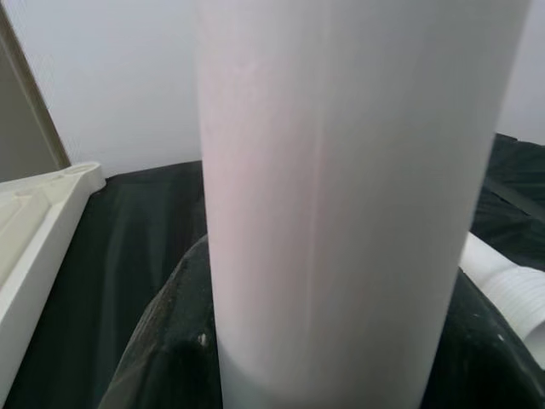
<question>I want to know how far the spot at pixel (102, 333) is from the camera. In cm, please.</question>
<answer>22.4 centimetres</answer>
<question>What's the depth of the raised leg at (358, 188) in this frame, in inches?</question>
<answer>2.0 inches</answer>
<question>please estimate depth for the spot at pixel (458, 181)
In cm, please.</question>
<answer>5.3 centimetres</answer>
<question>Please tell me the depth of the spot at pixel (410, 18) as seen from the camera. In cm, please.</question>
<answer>4.2 centimetres</answer>
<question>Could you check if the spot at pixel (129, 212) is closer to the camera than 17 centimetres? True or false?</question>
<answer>false</answer>
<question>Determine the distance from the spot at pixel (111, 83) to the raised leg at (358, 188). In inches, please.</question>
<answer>23.9 inches</answer>
